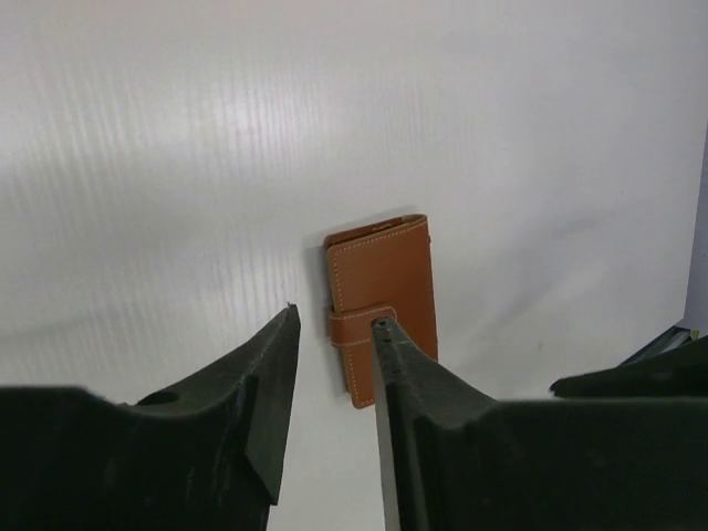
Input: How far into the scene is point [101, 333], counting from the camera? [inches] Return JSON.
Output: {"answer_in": 7.3}
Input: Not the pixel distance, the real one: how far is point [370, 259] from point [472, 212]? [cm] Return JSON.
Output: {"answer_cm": 11.2}
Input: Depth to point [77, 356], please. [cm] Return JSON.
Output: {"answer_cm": 18.2}
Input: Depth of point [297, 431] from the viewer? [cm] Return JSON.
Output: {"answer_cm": 25.6}
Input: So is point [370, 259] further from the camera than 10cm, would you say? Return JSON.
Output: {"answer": true}
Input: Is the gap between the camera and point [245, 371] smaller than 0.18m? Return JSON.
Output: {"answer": true}
